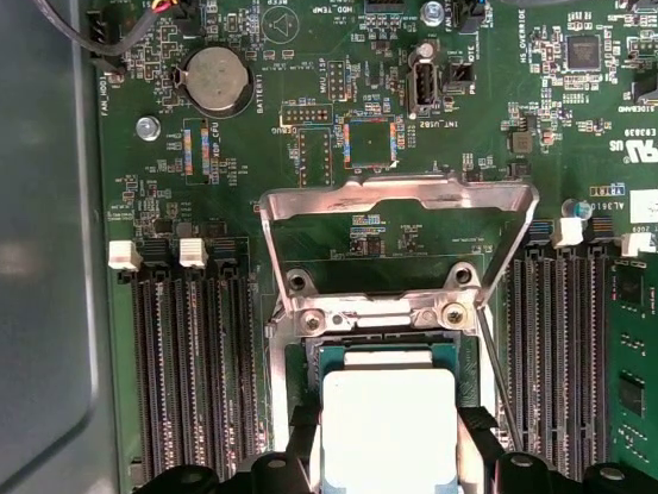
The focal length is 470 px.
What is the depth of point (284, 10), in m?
0.15
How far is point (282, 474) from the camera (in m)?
0.10
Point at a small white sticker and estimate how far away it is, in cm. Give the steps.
Position in the image: (645, 202)
Edge pixels: (647, 189), (647, 223)
Size in the image = 223 - 189 = 34 px
Real size ≈ 1.2 cm
Distance from the camera = focal length · real size / size in the image = 470 · 1.2 / 34 = 16.6 cm
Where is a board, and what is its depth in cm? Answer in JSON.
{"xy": [547, 116], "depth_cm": 16.0}
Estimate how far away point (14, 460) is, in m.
0.11
